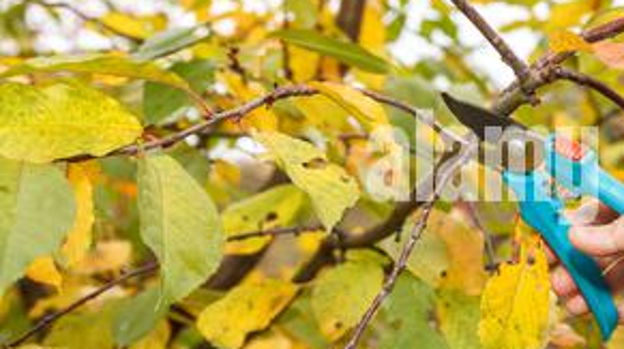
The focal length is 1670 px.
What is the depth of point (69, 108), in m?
0.858
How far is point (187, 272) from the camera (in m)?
0.872
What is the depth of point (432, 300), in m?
1.184
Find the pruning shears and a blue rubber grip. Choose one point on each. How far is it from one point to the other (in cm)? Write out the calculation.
Pruning shears: pixel (547, 206), depth ~ 106.5 cm
Blue rubber grip: pixel (562, 245), depth ~ 108.1 cm
Difference in the image plane ~ 2.7 cm
Depth difference = 108.1 - 106.5 = 1.6 cm
Straight-line distance = sqrt(difference in the image plane**2 + depth difference**2) = sqrt(2.7**2 + 1.6**2) = 3.1 cm
